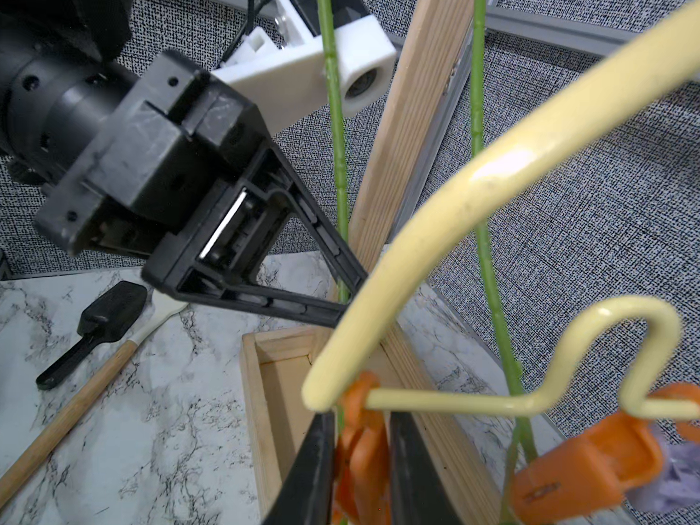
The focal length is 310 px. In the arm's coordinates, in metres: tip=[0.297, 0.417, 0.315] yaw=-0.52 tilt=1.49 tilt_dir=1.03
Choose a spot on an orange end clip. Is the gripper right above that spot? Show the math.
Orange end clip: pixel (361, 463)
Spot straight below the gripper: (361, 429)
Gap right in the picture ≈ -0.002 m
Gap up in the picture ≈ -0.013 m
Picture right, in the arm's axes = (cos(yaw), sin(yaw)) = (cos(-0.52), sin(-0.52)) = (0.868, -0.497)
Picture up, in the arm's axes = (-sin(yaw), cos(yaw)) = (0.497, 0.868)
Move = gap right · picture right + gap up · picture up = -0.002 · (0.868, -0.497) + (-0.013) · (0.497, 0.868) = (-0.008, -0.010) m
Target = tip + move = (0.297, 0.417) + (-0.008, -0.010) = (0.289, 0.407) m
Length of the move = √((-0.008)² + (-0.010)²) = 0.013 m
Lined up (within 0.02 m)? 0.013 < 0.02, so yes
